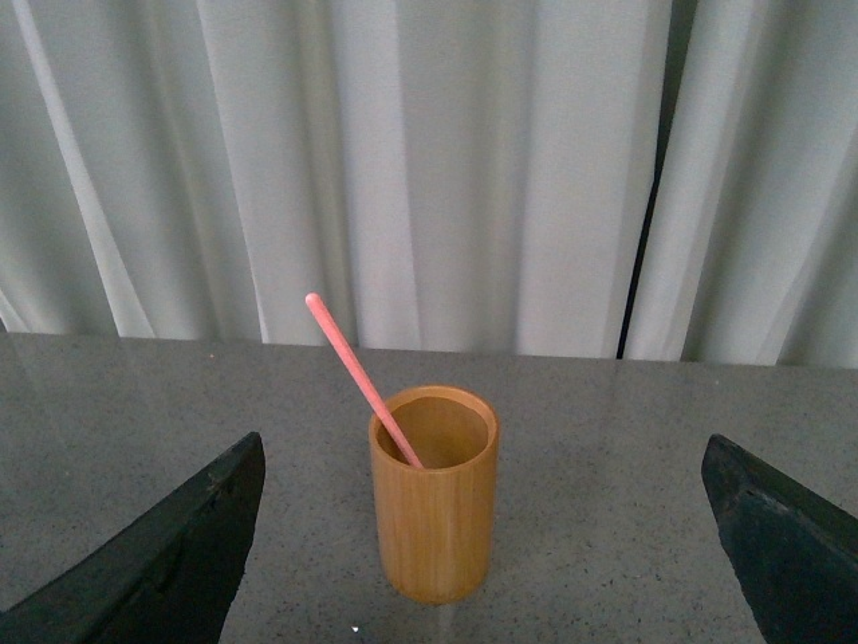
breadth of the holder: 74 millimetres
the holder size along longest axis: 148 millimetres
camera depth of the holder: 303 millimetres
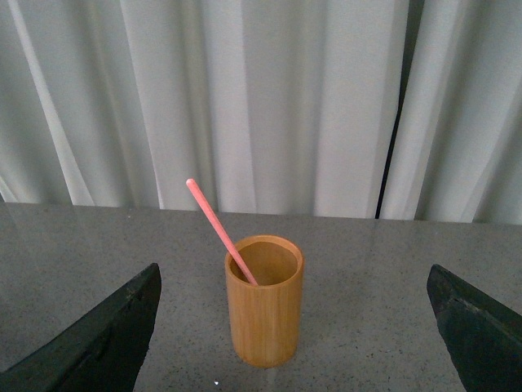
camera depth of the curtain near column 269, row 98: 521 millimetres
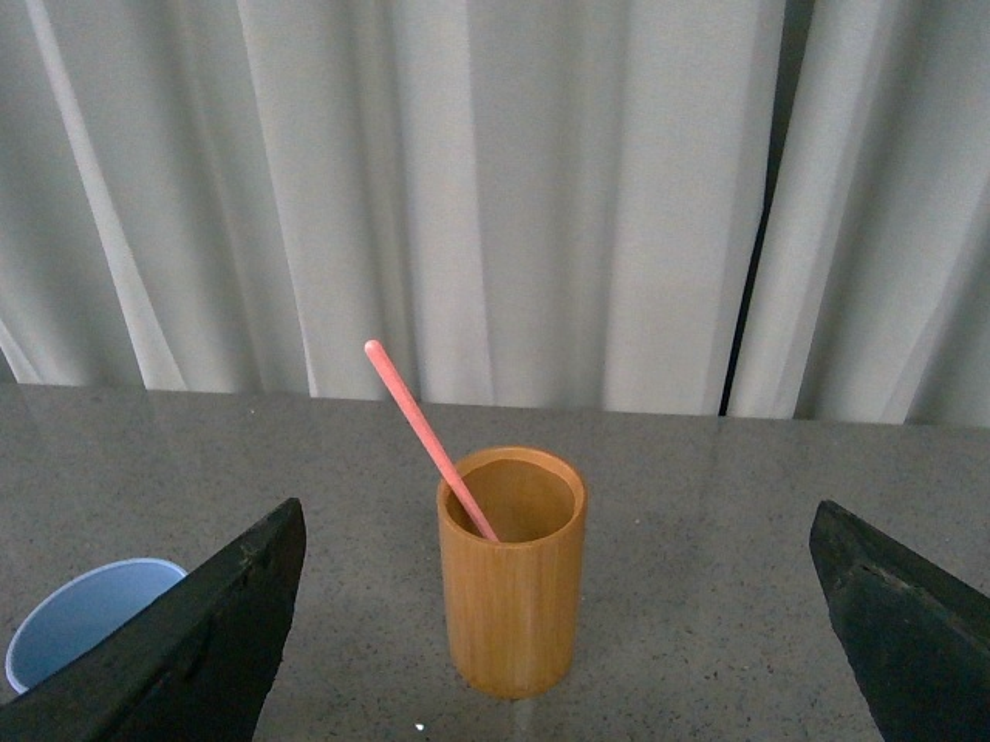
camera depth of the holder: 302 millimetres
